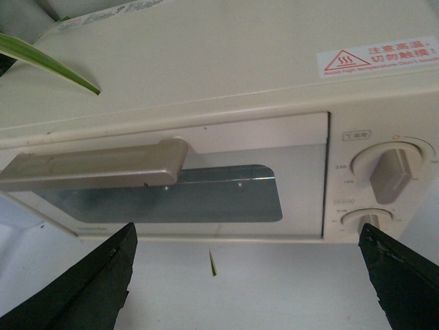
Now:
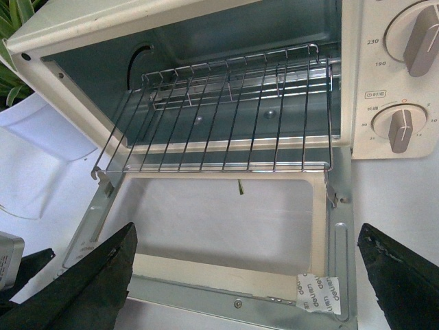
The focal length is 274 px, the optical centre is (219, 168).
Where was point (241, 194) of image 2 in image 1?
[214, 275]
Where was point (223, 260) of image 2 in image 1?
out of view
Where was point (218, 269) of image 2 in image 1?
out of view
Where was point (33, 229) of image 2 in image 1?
out of view
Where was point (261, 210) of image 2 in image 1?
[235, 295]
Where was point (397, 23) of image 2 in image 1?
[362, 157]
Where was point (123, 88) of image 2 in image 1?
hidden
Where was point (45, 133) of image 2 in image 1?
out of view
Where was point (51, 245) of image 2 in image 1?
out of view
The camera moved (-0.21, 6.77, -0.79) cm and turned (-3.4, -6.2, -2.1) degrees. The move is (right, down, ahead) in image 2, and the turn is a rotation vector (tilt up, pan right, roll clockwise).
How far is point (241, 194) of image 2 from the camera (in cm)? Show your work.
Match in image 1: (214, 275)
Lens distortion: small
With the camera's turn undone = (214, 275) rotated by (3.4, 6.2, 2.1) degrees = (240, 257)
Shift in y = 257 − 194 = 63 px
Pixels from centre = 257 − 168 = 89 px
Depth = (focal length × move down − pixels from centre × move ahead) ÷ shift = (274 × 6.77 − 89 × (-0.79)) ÷ 63 = (1854.98 − (-70.31)) ÷ 63 = 1925.29 ÷ 63 = 30.6 cm
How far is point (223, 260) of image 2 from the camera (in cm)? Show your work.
Match in image 1: out of view, so can't triangulate
Depth ≈ 26.9 cm
